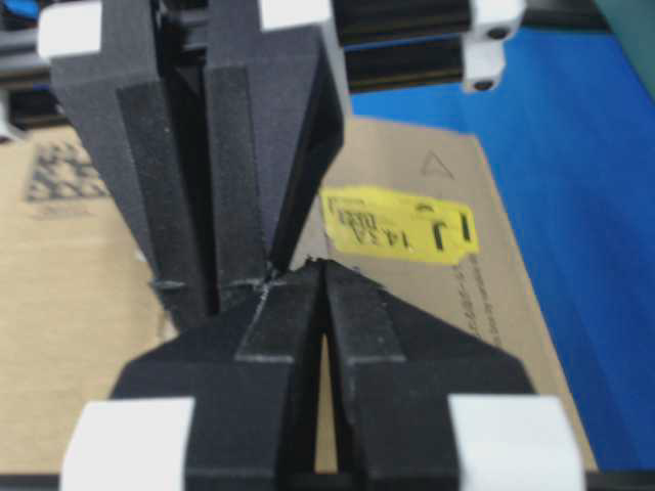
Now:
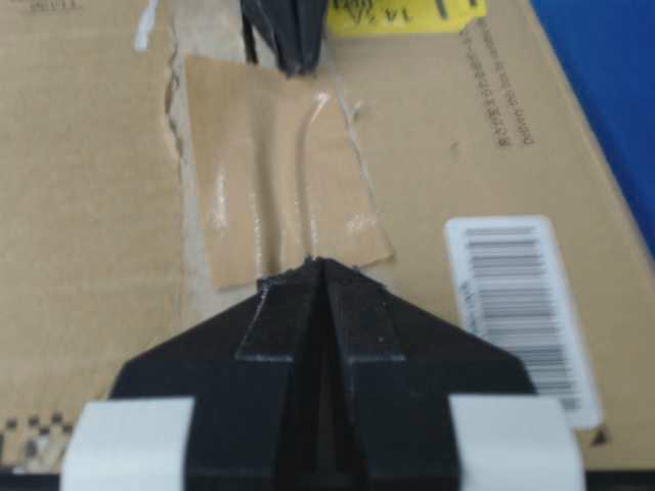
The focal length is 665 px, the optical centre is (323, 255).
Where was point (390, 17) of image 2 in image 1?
[391, 241]
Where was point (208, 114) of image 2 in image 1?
hidden
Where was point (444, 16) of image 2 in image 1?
[440, 247]
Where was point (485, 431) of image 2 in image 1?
on the gripper
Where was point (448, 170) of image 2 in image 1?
hidden
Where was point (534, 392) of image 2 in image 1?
on the gripper
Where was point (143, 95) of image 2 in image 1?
[140, 313]
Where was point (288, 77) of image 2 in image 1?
hidden
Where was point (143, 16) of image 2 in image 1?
hidden
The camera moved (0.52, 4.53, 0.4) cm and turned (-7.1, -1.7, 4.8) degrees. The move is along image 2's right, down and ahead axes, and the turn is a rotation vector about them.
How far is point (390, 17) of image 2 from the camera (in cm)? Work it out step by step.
Match in image 1: (391, 241)
Lens distortion: small
Corrected for the turn = (391, 241) rotated by (7.1, 1.7, -4.8) degrees = (407, 151)
Shift in y = 151 - 17 = 134 px
Pixels from centre = 151 - 255 = -104 px
Depth = (focal length · move down - pixels from centre · move ahead) / shift = (665 · 4.53 - (-104) · 0.4) / 134 = (3012.45 - (-41.6)) / 134 = 3054.05 / 134 = 22.8 cm
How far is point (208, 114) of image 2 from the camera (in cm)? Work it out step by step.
Match in image 1: hidden, so can't triangulate
Estimated depth ≈ 19.5 cm
